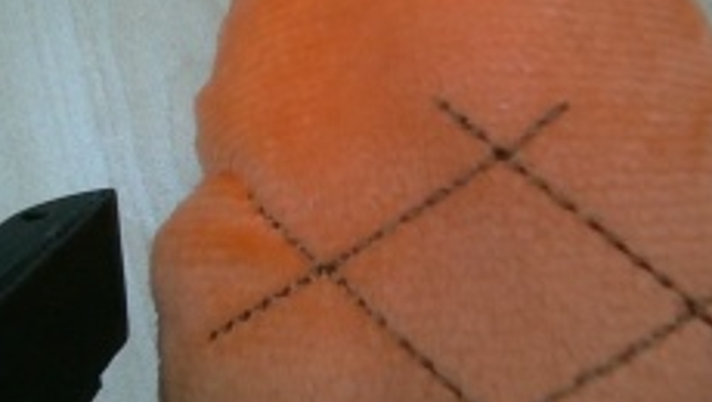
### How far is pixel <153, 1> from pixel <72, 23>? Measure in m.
0.017

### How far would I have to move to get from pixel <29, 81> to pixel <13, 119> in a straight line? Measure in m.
0.008

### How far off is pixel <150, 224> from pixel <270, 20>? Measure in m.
0.054

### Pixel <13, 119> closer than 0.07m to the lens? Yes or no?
No.

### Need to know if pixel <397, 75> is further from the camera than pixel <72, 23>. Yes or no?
No.

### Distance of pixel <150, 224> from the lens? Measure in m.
0.123

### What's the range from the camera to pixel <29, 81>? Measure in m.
0.132

